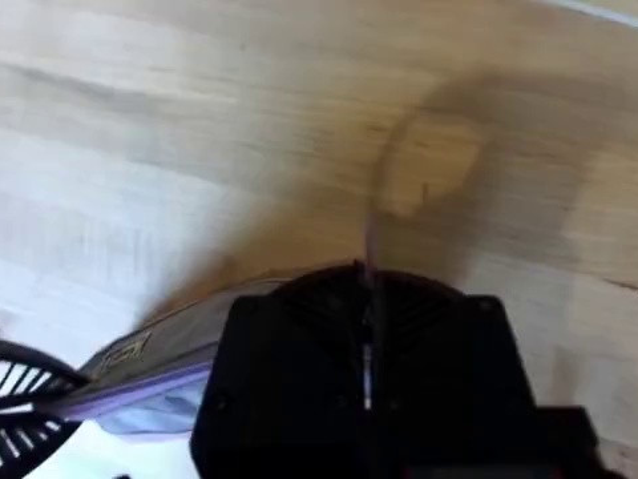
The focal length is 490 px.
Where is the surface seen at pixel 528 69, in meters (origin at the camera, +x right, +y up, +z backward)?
(0.118, 0.096, -0.264)

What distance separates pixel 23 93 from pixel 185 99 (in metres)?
0.133

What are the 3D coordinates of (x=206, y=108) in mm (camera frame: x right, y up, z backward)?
(-74, 87, -329)

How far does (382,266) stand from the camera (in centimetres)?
30.6

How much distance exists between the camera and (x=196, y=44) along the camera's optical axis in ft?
1.062

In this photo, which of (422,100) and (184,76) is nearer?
(422,100)

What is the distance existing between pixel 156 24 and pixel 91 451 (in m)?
0.329

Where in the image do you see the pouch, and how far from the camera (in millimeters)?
[149, 386], 236 millimeters

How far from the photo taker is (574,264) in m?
0.270

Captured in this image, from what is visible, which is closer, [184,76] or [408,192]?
[408,192]

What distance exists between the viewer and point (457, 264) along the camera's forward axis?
0.292 m

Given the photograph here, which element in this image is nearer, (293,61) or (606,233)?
(606,233)

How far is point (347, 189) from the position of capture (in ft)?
1.006

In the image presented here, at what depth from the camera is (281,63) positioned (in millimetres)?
308

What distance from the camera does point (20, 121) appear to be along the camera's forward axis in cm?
37.8

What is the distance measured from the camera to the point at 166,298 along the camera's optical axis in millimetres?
362

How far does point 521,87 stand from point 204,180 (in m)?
0.210

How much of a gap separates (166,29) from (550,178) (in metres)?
0.262
